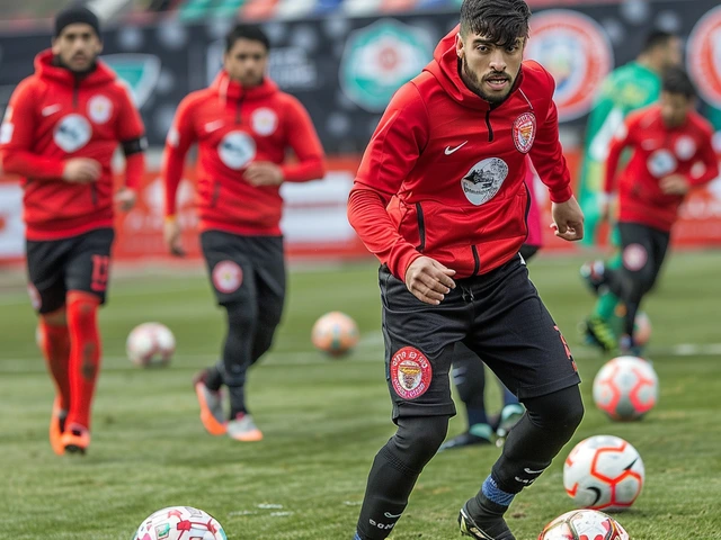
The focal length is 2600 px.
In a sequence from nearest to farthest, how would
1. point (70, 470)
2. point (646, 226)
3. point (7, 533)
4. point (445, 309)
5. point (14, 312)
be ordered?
point (445, 309)
point (7, 533)
point (70, 470)
point (646, 226)
point (14, 312)

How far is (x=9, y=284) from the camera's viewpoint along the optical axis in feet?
170

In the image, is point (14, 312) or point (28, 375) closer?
point (28, 375)

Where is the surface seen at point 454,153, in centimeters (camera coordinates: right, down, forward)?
(34, -42, 933)

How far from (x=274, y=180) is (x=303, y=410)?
9.26ft

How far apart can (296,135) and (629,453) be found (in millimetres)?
5824

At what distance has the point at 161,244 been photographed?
149 feet

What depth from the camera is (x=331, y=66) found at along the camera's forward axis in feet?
157

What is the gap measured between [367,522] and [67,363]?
22.9ft

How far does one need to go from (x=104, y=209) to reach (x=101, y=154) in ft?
1.32

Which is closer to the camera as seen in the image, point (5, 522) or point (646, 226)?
point (5, 522)

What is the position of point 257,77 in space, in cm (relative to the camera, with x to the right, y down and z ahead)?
(-65, -121, 1634)

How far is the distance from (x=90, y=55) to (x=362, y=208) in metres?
6.46

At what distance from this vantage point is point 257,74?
1633 cm

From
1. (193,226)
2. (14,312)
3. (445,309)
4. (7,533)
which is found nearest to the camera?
(445,309)

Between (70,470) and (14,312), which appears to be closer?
(70,470)

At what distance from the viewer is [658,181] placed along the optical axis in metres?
21.2

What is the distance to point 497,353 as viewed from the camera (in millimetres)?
9680

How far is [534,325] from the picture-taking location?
9.62m

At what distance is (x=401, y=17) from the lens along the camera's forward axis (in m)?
46.3

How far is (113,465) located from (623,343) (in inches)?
301

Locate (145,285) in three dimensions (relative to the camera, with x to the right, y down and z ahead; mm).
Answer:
(-3830, 271, 46406)

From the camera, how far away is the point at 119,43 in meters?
49.3
